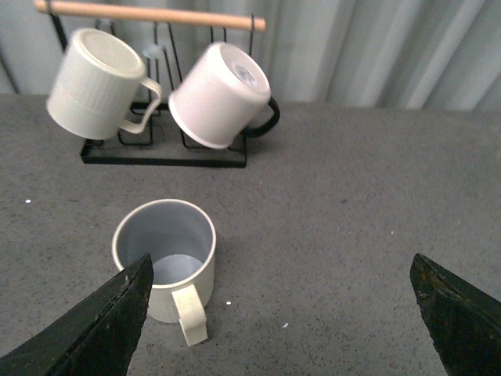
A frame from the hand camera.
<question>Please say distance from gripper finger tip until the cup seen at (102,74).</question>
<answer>around 29.9 centimeters</answer>
